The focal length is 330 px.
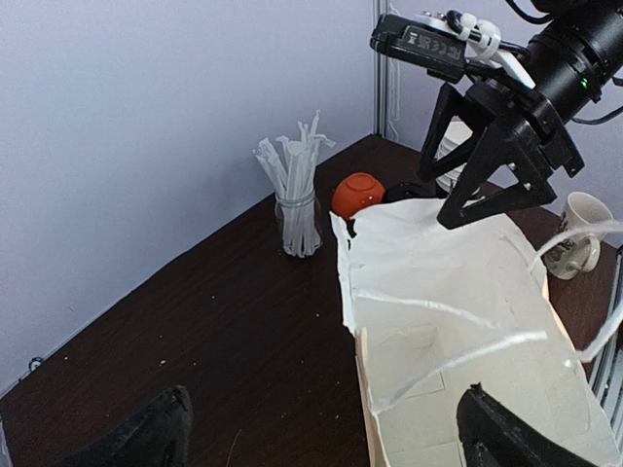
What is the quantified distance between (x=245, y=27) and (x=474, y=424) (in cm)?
61.7

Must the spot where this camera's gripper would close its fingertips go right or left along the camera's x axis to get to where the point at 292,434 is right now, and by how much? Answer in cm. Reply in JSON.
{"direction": "left", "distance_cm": 3.6}

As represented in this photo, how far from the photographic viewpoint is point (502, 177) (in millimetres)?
684

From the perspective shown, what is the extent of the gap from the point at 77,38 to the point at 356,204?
0.548 m

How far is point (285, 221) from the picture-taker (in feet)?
1.693

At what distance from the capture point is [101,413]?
1.224 ft

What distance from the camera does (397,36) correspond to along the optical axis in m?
0.144

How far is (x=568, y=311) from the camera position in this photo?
0.436 metres

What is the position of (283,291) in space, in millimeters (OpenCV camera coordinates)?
(-60, 78, 522)

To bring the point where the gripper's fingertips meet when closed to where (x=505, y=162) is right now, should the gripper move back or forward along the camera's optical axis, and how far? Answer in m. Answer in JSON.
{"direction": "forward", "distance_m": 0.069}

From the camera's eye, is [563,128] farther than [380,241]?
No

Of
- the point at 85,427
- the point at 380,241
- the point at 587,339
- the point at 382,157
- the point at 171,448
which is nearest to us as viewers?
the point at 171,448

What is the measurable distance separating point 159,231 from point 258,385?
0.336 meters

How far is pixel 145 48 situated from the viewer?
15.07 inches

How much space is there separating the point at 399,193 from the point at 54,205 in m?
0.535

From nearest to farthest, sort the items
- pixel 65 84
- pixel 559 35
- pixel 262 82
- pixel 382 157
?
pixel 559 35
pixel 65 84
pixel 262 82
pixel 382 157

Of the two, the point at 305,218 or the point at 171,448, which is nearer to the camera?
the point at 171,448

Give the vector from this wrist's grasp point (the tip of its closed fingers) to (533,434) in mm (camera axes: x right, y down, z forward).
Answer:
(51, -6, -35)

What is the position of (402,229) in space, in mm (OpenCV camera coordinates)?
(64, -11, 251)

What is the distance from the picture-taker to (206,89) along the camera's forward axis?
1.626 feet

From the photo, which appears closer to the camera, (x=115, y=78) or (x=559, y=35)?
(x=559, y=35)

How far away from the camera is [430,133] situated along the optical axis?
235 mm

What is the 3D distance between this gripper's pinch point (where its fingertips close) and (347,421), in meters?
0.327

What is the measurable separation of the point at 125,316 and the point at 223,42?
506 mm

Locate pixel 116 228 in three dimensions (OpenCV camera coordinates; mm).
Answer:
(-350, -26, 486)

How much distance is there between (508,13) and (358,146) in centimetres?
50.0

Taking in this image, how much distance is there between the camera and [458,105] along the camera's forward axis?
8.59 inches
